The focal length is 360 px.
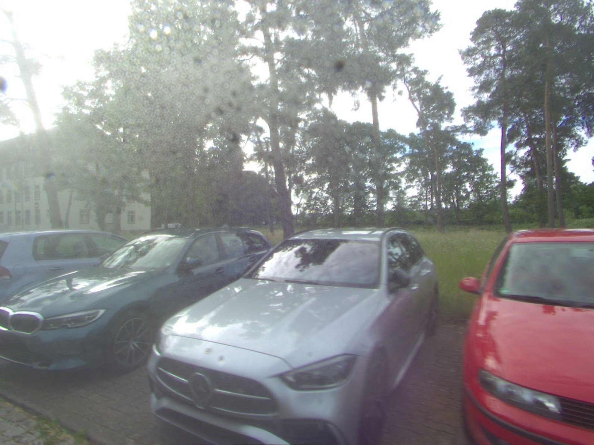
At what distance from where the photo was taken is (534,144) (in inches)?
1598

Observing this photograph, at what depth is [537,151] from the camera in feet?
149

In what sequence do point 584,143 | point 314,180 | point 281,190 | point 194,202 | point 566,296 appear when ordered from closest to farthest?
point 566,296 → point 281,190 → point 194,202 → point 584,143 → point 314,180

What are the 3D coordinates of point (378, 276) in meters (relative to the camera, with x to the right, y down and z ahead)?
(0.73, 0.47, 3.36)

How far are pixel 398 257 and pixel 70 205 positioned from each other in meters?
48.1

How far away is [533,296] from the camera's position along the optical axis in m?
3.88

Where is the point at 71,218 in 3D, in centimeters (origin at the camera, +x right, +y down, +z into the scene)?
(-3370, -59, 5237)

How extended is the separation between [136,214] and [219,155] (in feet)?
152

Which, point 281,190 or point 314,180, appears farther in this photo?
point 314,180

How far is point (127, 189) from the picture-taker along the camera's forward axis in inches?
1292

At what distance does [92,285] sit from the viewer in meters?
3.79

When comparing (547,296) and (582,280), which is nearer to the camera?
(547,296)

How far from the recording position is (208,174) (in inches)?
917

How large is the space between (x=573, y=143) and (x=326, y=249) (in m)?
47.8

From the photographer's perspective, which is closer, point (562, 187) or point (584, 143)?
point (584, 143)

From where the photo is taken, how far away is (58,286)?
3.96 m

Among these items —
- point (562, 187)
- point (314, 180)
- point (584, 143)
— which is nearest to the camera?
point (584, 143)

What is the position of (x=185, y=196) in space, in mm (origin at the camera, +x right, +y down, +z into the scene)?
(-8328, -1881, 26761)

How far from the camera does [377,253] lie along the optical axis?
361cm

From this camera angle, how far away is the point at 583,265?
14.6ft

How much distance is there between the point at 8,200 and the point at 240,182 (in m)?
67.1

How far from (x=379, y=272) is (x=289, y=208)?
11.6 m

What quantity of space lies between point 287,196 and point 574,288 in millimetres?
8820
